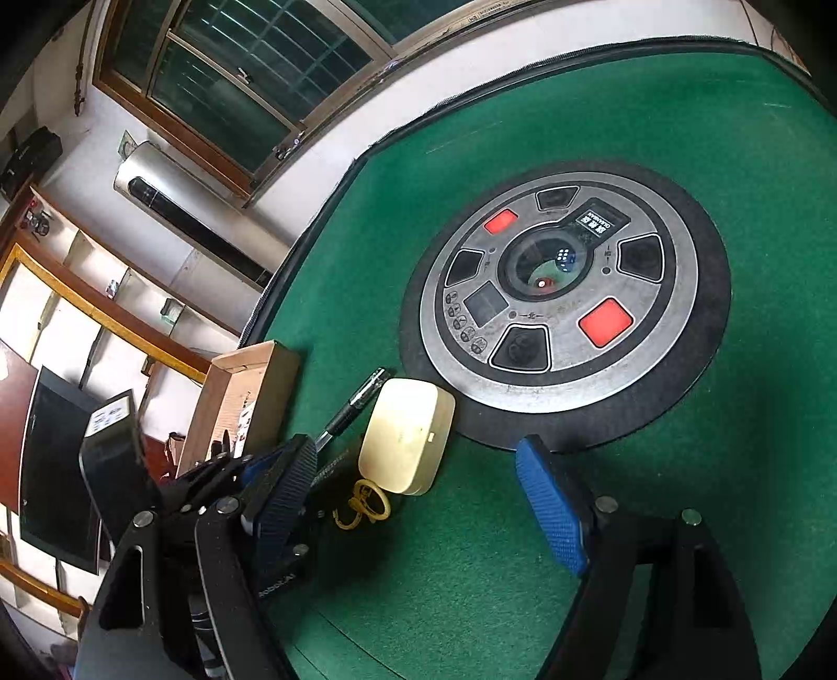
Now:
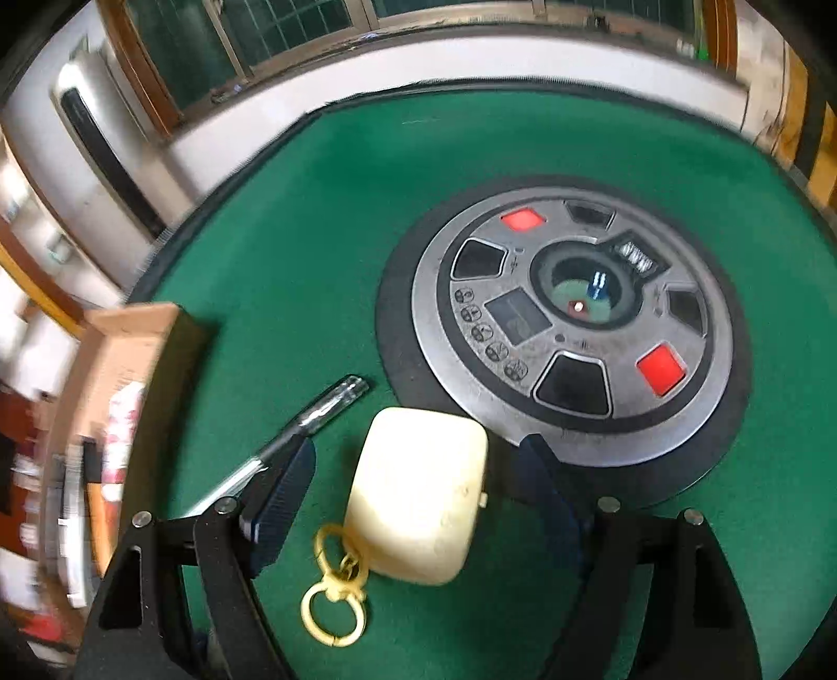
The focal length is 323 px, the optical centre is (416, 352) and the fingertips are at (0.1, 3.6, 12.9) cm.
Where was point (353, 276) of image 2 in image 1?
[386, 299]
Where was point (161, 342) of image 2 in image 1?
[266, 369]
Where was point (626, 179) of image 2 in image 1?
[601, 145]
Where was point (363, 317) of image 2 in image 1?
[392, 328]
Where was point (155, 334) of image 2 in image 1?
[264, 364]
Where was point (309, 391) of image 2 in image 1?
[358, 383]
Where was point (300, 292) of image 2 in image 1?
[355, 318]
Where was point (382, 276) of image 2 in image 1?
[404, 295]
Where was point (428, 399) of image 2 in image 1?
[425, 375]
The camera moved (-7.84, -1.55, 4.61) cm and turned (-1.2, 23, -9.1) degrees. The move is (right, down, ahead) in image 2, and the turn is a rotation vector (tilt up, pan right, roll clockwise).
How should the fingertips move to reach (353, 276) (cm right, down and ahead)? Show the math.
Match in image 1: (386, 299)
Lens distortion: small
With the camera's turn undone = (386, 299) rotated by (1.2, -23, 9.1) degrees = (253, 269)
Disparity in x = 253 - 353 = -100 px
Pixels from centre = 253 - 416 = -163 px
Depth = (focal length * move right - pixels from centre * move ahead) / disparity = (323 * (-7.84) - (-163) * 4.61) / (-100) = (-2532.32 - (-751.43)) / (-100) = -1780.89 / (-100) = 17.8 cm
Right of the camera ≈ -3.6 cm
Down from the camera ≈ -4.3 cm
Offset = (right, down, depth) - fingertips = (-3.6, -4.3, 17.8) - (0.1, 3.6, 12.9) = (-3.7, -7.9, 4.9) cm
Would closing now pinch that exact spot? no
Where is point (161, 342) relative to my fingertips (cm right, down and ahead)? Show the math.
Match in image 1: (266, 369)
Lens distortion: too large to triangulate
Depth by eye ≈ 15.3 cm
Right of the camera ≈ -15.7 cm
Down from the camera ≈ -0.6 cm
Offset = (right, down, depth) - fingertips = (-15.7, -0.6, 15.3) - (0.1, 3.6, 12.9) = (-15.8, -4.2, 2.4) cm
Would closing now pinch that exact spot? no
